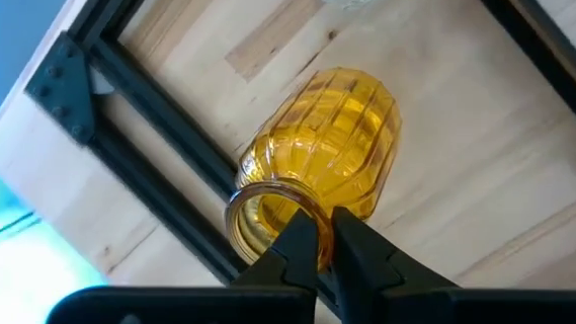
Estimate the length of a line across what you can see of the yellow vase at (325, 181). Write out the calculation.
True span ≈ 5.3 cm
Endpoints: (261, 127), (367, 217)
Span in the image = √((367 - 261)² + (217 - 127)²) = 139 px
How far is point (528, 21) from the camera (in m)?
0.19
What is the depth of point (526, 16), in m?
0.19
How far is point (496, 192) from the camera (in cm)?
22.6
